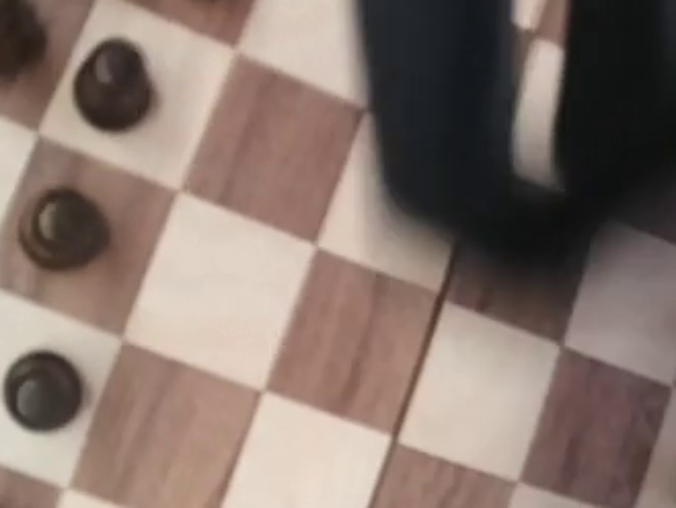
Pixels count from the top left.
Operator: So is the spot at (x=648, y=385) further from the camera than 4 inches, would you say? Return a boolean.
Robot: True
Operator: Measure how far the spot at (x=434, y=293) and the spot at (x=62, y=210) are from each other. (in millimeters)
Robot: 80 millimeters
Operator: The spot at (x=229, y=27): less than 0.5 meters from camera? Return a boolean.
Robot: True
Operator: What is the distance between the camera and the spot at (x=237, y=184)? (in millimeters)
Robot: 208 millimeters
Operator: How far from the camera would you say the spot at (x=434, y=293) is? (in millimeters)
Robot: 217 millimeters
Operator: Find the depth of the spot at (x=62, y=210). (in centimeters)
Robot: 17.4 centimeters
